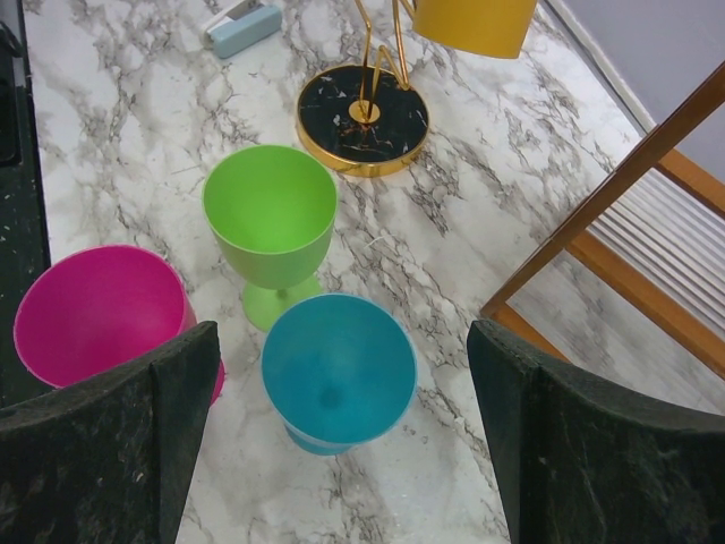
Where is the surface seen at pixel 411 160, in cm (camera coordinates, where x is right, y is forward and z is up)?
(5.4, 51.0, 13.0)

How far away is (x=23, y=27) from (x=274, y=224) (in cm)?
46.2

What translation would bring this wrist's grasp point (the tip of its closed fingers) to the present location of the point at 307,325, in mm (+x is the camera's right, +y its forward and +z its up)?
(-28, 126, -14)

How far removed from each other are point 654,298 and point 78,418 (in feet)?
1.046

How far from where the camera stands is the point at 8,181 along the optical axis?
44.3cm

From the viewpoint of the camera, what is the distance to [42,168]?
454 millimetres

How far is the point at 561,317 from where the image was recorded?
0.453 meters

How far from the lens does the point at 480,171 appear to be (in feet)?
1.720

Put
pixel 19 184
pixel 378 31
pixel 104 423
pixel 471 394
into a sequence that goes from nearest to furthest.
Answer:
1. pixel 104 423
2. pixel 471 394
3. pixel 19 184
4. pixel 378 31

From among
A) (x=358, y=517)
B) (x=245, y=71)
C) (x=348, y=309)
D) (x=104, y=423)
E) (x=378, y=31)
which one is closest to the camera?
(x=104, y=423)

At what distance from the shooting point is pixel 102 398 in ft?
0.273

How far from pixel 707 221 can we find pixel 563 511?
42.3 cm

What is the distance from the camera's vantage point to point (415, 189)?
1.643 ft

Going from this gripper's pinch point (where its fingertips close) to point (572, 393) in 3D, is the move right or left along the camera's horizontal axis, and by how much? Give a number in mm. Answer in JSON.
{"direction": "right", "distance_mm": 46}

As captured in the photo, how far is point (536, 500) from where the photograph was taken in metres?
0.095

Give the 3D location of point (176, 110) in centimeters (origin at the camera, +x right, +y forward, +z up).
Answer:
(-21.6, 50.7, 18.7)

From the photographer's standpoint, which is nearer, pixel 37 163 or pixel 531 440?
pixel 531 440

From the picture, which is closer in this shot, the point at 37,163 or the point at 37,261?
the point at 37,261

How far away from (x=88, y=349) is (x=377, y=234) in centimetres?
28.4

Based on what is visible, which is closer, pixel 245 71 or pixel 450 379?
pixel 450 379

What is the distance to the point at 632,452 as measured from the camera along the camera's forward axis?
6.2 centimetres

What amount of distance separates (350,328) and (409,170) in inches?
11.07

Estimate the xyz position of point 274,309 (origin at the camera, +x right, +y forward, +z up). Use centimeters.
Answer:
(-8.4, 41.5, -3.3)

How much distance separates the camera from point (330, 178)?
11.45 inches

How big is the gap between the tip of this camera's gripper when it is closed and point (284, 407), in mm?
138

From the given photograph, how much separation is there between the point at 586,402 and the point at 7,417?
0.098 metres

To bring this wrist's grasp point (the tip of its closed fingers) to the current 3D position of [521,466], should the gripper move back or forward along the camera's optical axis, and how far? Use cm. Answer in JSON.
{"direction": "back", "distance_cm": 4.6}
